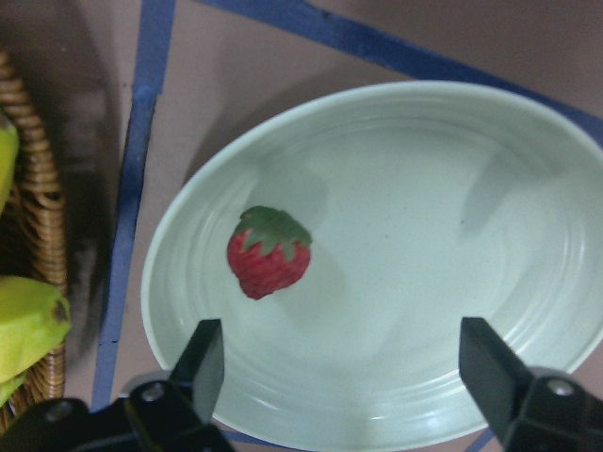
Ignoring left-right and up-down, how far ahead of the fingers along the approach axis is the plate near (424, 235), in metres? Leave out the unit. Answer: 0.029
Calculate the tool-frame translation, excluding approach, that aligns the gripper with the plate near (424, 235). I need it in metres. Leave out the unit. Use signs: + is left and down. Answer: (-0.035, -0.029)
